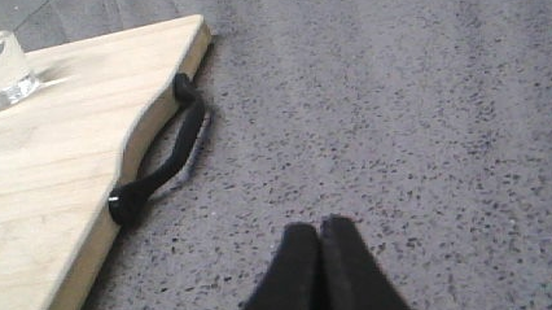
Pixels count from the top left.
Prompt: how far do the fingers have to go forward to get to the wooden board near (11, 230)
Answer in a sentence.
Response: The along-axis distance from the fingertips to the wooden board works out to 11.5 cm.

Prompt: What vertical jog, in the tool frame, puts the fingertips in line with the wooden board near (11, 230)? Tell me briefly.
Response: It's 6.5 cm down.

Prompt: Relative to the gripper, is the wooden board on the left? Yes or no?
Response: Yes.

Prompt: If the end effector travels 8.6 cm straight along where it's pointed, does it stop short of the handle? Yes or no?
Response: Yes.

